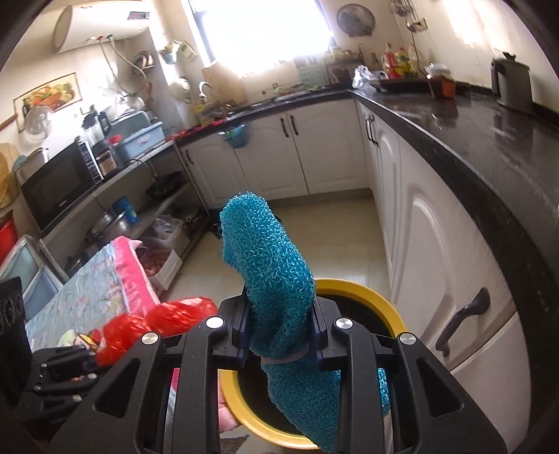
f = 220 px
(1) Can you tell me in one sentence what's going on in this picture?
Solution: A black gripper is holding a crumpled blue item above a round, open container in a kitchen with light cabinets and dark countertops.
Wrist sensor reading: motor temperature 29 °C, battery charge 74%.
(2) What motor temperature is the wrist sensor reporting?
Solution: The motor temperature is 29 °C.
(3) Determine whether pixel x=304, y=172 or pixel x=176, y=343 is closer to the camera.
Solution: Pixel x=176, y=343.
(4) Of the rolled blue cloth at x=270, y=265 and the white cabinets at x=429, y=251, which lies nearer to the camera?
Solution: The rolled blue cloth.
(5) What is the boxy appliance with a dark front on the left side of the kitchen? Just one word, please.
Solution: Microwave
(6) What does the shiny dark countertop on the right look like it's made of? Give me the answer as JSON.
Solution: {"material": "stone"}
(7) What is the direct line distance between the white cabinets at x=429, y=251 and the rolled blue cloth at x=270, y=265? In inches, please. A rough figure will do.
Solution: 12in.
